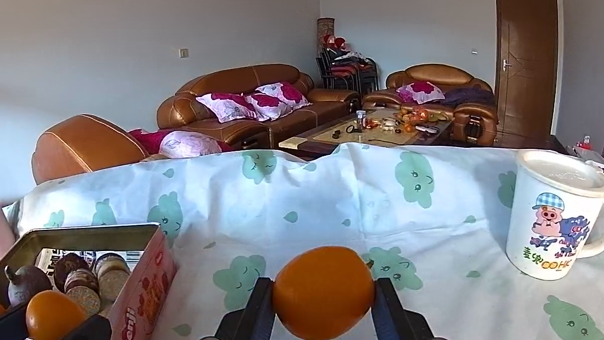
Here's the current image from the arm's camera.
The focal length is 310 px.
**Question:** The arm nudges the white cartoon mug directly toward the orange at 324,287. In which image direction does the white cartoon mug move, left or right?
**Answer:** left

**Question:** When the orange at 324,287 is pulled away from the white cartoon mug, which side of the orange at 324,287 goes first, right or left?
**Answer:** left

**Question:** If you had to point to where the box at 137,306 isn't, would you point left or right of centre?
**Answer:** right

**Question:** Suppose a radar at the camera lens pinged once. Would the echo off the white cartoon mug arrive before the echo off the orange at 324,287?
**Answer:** no

